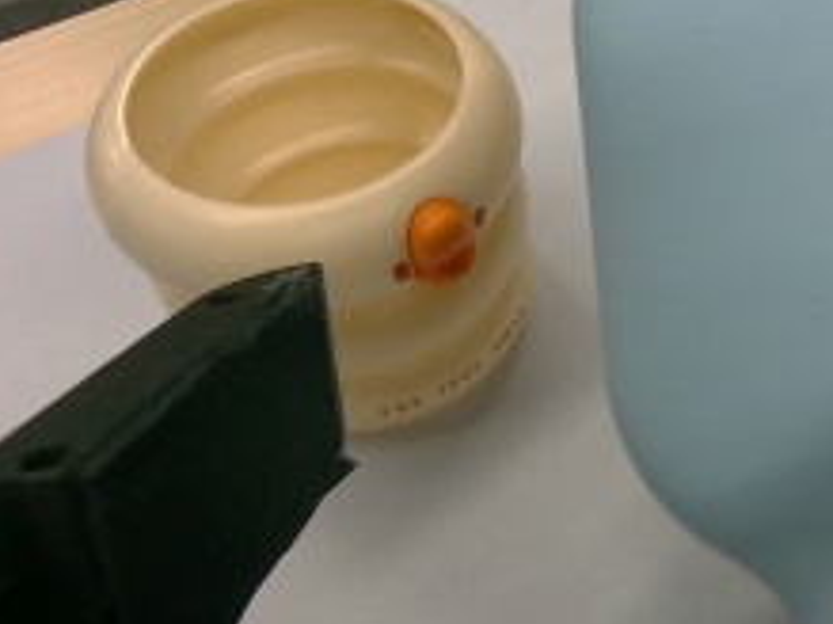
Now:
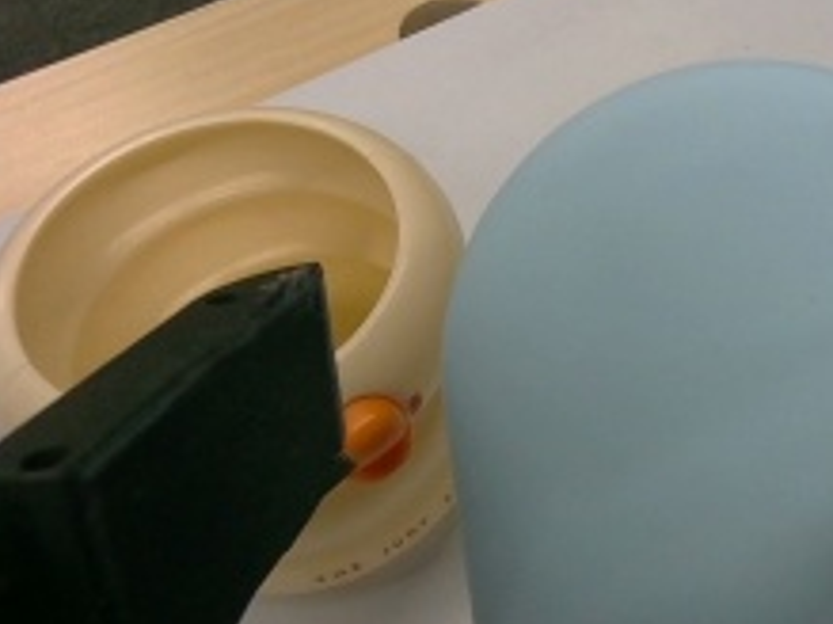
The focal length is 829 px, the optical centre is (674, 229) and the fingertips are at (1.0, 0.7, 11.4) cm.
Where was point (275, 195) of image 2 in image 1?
[338, 73]
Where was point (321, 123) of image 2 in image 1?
out of view
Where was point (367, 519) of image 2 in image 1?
[430, 341]
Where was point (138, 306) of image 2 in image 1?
[217, 168]
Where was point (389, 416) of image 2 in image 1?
[458, 220]
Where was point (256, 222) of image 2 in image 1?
[318, 104]
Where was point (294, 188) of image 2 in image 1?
[357, 64]
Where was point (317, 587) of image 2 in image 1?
[380, 424]
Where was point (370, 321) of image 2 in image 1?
[437, 144]
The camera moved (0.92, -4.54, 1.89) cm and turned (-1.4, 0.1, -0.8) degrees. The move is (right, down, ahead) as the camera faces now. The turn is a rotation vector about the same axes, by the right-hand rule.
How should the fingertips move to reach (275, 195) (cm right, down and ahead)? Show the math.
In image 1: (338, 73)
Lens distortion: small
Corrected for the turn = (338, 73) rotated by (1.4, -0.1, 0.8) degrees = (337, 47)
Parallax in y = 47 − 195 = -148 px
Pixels from centre = 47 − 229 = -182 px
Depth = (focal length × move down − pixels from centre × move ahead) ÷ parallax = (829 × (-4.54) − (-182) × 1.89) ÷ (-148) = (-3763.66 − (-343.98)) ÷ (-148) = -3419.68 ÷ (-148) = 23.1 cm
Right of the camera = (x − centre x) × depth ÷ focal length = (275 − 674) × 23.1 ÷ 829 = -11.1 cm
Down from the camera = (y − centre y) × depth ÷ focal length = (195 − 229) × 23.1 ÷ 829 = -0.9 cm
From the fingertips = (right, down, depth) − fingertips = (-11.1, -0.9, 23.1) − (1.0, 0.7, 11.4) = (-12.1, -1.6, 11.7) cm
Between the fingers? no
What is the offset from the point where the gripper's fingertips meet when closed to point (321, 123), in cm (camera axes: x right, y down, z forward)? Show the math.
In image 1: out of view, so can't triangulate
Depth by eye ≈ 20.6 cm
Right of the camera = (x − centre x) × depth ÷ focal length = (321 − 674) × 20.6 ÷ 829 = -8.8 cm
Down from the camera = (y − centre y) × depth ÷ focal length = (123 − 229) × 20.6 ÷ 829 = -2.6 cm
From the fingertips = (right, down, depth) − fingertips = (-8.8, -2.6, 20.6) − (1.0, 0.7, 11.4) = (-9.8, -3.3, 9.2) cm
Between the fingers? no
